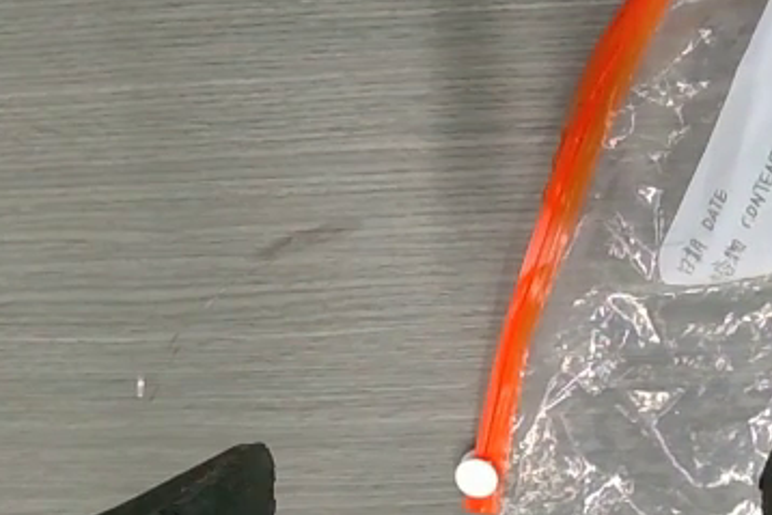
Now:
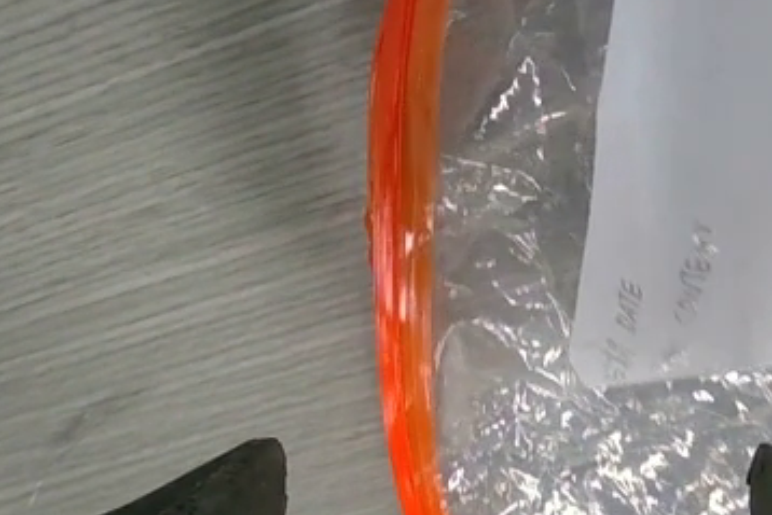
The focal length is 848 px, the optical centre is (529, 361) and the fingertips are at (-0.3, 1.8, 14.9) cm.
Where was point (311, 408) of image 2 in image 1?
[452, 280]
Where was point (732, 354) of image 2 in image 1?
[766, 255]
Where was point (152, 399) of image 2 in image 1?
[345, 239]
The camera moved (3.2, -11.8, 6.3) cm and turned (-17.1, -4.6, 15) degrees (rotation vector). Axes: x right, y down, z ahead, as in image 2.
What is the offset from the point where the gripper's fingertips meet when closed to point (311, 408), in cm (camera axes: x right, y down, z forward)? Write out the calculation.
Same point in image 1: (452, 280)
Lens distortion: small
Corrected for the turn = (452, 280) rotated by (17.1, 4.6, -15) degrees = (463, 29)
Parallax in y = 29 - 408 = -379 px
Pixels from centre = 29 - 361 = -332 px
Depth = (focal length * move down - pixels from centre * move ahead) / parallax = (848 * (-11.8) - (-332) * 6.3) / (-379) = (-10006.4 - (-2091.6)) / (-379) = -7914.8 / (-379) = 20.9 cm
Right of the camera = (x - centre x) * depth / focal length = (311 - 529) * 20.9 / 848 = -5.4 cm
Down from the camera = (y - centre y) * depth / focal length = (408 - 361) * 20.9 / 848 = 1.2 cm
Offset = (right, down, depth) - fingertips = (-5.4, 1.2, 20.9) - (-0.3, 1.8, 14.9) = (-5.1, -0.6, 6.0) cm
Would the fingertips close on that exact spot? no
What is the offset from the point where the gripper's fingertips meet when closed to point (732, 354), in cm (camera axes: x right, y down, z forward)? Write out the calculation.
Same point in image 1: (766, 255)
Lens distortion: small
Corrected for the turn = (766, 255) rotated by (17.1, 4.6, -15) degrees = (793, -103)
Parallax in y = -103 - 354 = -457 px
Pixels from centre = -103 - 361 = -464 px
Depth = (focal length * move down - pixels from centre * move ahead) / parallax = (848 * (-11.8) - (-464) * 6.3) / (-457) = (-10006.4 - (-2923.2)) / (-457) = -7083.2 / (-457) = 15.5 cm
Right of the camera = (x - centre x) * depth / focal length = (732 - 529) * 15.5 / 848 = 3.7 cm
Down from the camera = (y - centre y) * depth / focal length = (354 - 361) * 15.5 / 848 = -0.1 cm
Offset = (right, down, depth) - fingertips = (3.7, -0.1, 15.5) - (-0.3, 1.8, 14.9) = (4.0, -1.9, 0.6) cm
Would the fingertips close on that exact spot? no
